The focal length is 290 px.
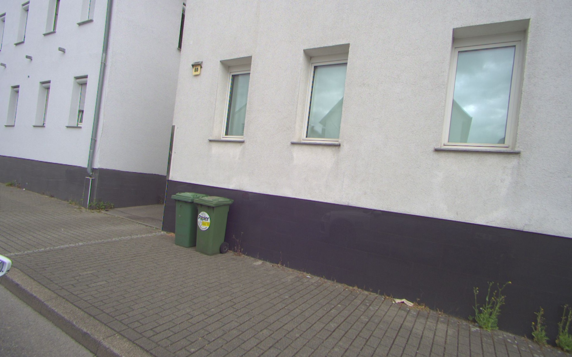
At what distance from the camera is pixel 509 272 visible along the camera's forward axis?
3.29 m

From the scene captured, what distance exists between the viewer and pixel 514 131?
3571 mm

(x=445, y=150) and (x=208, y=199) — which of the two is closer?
(x=445, y=150)

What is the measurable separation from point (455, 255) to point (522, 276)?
0.65 m

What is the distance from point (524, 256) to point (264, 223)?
3.45 meters

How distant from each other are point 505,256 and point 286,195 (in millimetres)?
2938

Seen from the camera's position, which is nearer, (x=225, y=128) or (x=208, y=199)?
(x=208, y=199)

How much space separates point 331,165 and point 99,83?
684 centimetres

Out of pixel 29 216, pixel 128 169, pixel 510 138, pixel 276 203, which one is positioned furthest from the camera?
pixel 128 169

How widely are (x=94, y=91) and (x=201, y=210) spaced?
5695 mm

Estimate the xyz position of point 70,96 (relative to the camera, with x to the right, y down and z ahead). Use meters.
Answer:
(-6.38, -2.56, 8.66)

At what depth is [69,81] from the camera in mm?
8759

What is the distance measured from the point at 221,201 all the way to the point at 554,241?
444cm

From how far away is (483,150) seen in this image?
3698 millimetres

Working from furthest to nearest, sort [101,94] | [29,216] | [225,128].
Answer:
[101,94]
[29,216]
[225,128]

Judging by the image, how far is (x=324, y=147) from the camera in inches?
177

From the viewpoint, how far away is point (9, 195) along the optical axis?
8602 mm

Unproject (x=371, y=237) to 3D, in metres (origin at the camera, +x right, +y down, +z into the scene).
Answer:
(1.16, 0.68, 4.04)

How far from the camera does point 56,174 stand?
881 centimetres

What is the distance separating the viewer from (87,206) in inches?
301

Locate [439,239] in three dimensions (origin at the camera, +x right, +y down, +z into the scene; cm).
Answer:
(189, 63, 365)

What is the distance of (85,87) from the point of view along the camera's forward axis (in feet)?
28.5
